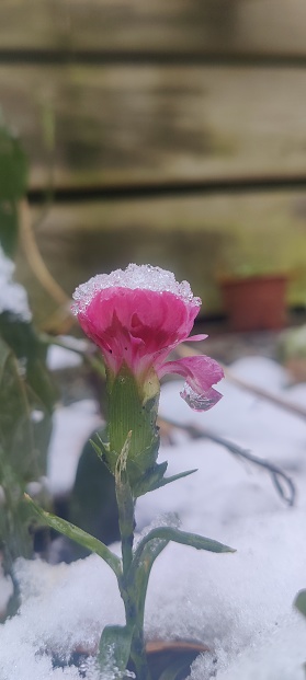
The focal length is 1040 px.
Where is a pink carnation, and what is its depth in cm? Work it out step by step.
Position in the image: (147, 327)
Edges: (92, 278), (221, 396)
Span in pixels = sqrt((221 - 92)^2 + (396 - 278)^2) = 175 px
True span ≈ 4.0 cm
Depth = focal length * true span / span in pixels = 1040 * 4.0 / 175 = 23.8 cm
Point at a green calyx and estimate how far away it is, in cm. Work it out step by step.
Position in the image: (134, 419)
Edges: (125, 365), (137, 481)
Span in pixels = sqrt((137 - 125)^2 + (481 - 365)^2) = 117 px
True span ≈ 2.8 cm
Depth = focal length * true span / span in pixels = 1040 * 2.8 / 117 = 24.9 cm
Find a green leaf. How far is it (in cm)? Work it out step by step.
Position in the image: (183, 540)
Edges: (145, 537), (234, 549)
Span in pixels = sqrt((234 - 145)^2 + (549 - 537)^2) = 90 px
True span ≈ 2.2 cm
Depth = focal length * true span / span in pixels = 1040 * 2.2 / 90 = 25.4 cm
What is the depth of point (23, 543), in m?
0.331
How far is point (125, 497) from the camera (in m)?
0.249
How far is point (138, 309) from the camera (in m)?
0.233
